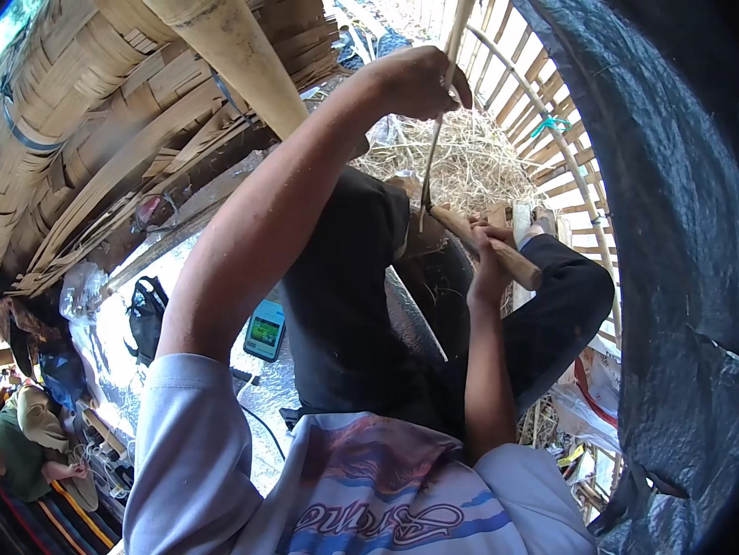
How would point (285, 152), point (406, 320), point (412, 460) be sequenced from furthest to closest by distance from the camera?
point (406, 320) > point (412, 460) > point (285, 152)

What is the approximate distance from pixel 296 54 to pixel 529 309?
607mm

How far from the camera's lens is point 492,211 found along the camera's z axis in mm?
877

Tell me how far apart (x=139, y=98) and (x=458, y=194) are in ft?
3.472

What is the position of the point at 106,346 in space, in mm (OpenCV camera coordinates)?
(-784, 214, 553)

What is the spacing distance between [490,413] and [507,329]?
0.143 meters

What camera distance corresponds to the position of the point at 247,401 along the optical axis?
56.0 centimetres

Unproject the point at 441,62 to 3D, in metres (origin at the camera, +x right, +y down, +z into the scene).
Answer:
(0.064, -0.180, 0.183)

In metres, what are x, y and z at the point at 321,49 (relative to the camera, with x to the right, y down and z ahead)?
(-0.083, -0.419, 0.392)

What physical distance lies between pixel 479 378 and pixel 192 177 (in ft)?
2.442

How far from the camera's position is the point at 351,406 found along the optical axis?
0.370 meters

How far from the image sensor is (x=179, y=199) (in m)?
0.575

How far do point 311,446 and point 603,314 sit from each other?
0.473 meters

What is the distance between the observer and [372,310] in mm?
263

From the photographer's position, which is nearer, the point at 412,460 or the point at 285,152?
the point at 285,152

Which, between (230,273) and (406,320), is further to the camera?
(406,320)

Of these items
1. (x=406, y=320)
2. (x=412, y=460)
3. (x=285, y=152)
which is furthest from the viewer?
(x=406, y=320)

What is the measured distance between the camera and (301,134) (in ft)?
0.547

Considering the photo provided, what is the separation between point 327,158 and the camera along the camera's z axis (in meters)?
0.175

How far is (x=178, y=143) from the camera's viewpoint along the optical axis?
1.357 ft

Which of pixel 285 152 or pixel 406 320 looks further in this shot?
pixel 406 320

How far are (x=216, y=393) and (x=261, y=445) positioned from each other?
56.1 centimetres

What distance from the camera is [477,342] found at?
1.258ft
